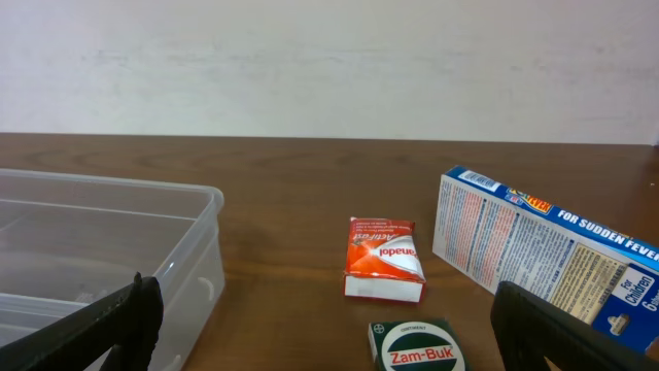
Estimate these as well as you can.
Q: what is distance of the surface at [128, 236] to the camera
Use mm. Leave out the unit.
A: 318
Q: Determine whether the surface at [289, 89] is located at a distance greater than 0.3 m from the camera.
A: yes
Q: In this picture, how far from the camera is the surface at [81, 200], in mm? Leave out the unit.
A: 303
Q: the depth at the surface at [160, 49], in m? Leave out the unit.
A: 0.550
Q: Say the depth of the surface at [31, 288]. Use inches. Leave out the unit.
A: 12.3
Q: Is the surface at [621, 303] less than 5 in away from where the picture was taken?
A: no
